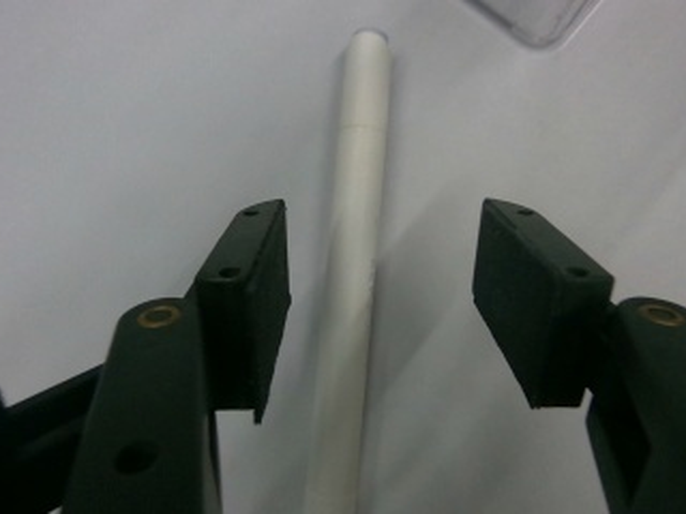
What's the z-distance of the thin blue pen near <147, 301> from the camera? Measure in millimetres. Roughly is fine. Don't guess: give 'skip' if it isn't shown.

skip

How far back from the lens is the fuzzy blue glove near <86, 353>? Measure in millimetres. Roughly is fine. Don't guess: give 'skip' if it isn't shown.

skip

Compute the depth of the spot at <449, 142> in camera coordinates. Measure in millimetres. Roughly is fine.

136 millimetres

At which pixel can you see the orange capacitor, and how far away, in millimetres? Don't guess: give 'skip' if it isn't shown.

skip

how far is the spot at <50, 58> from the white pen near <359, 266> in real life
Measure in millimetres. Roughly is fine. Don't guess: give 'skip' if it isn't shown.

120 millimetres

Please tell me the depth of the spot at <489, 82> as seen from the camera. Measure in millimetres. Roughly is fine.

138 millimetres

